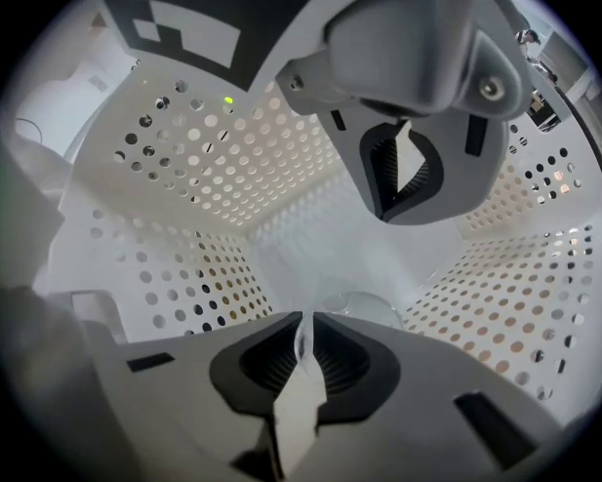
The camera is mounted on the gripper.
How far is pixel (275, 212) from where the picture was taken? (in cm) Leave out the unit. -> 24
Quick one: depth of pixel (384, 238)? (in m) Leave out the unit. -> 0.20
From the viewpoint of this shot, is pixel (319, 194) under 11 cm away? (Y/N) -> N
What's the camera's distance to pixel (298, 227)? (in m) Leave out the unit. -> 0.23
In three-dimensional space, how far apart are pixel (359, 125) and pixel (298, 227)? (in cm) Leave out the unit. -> 17
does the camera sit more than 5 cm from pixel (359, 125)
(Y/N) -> Y
